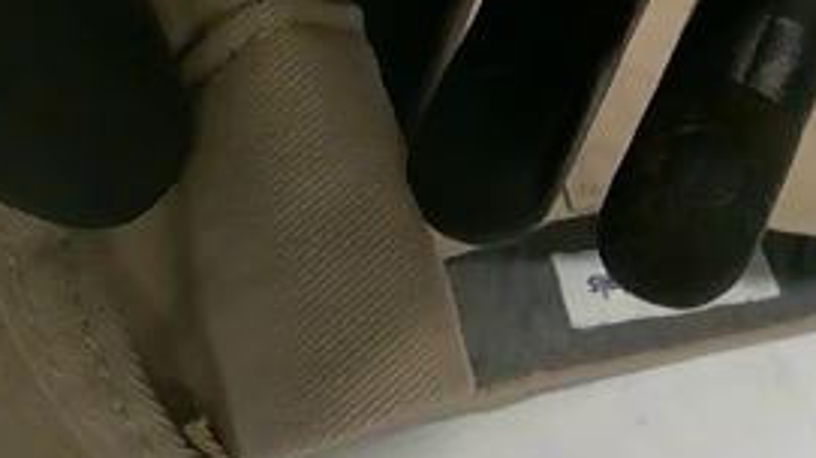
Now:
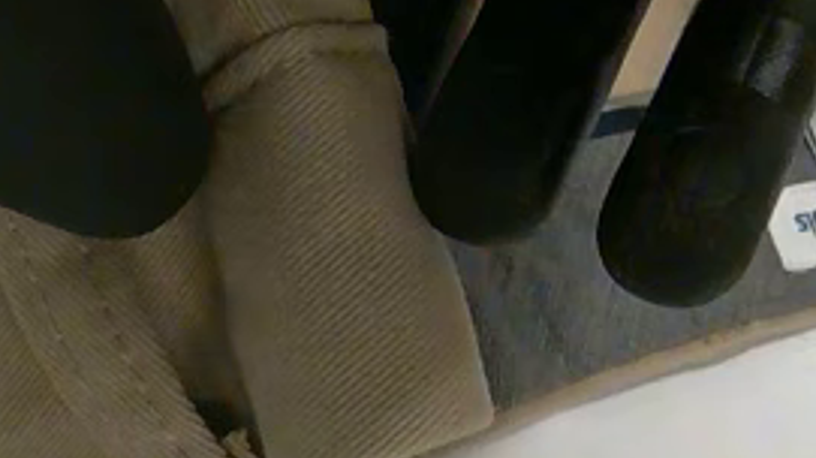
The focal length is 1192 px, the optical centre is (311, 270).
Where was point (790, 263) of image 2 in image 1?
[577, 321]
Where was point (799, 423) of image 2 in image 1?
out of view
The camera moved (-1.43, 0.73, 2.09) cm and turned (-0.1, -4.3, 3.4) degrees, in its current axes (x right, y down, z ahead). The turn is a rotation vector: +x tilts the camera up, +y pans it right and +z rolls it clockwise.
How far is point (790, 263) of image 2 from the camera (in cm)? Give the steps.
Match in image 1: (577, 321)
Lens distortion: small
Without the rotation = (577, 321) rotated by (0.1, 4.3, -3.4) degrees = (675, 301)
Shift in x = 675 − 790 = -115 px
Pixels from centre = 675 − 311 = 364 px
Depth = (focal length × move right − pixels from centre × move ahead) ÷ shift = (1192 × (-1.43) − 364 × 2.09) ÷ (-115) = (-1704.56 − 760.76) ÷ (-115) = -2465.32 ÷ (-115) = 21.4 cm
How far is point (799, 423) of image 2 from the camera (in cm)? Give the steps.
Match in image 1: out of view, so can't triangulate
Depth by eye ≈ 20.8 cm
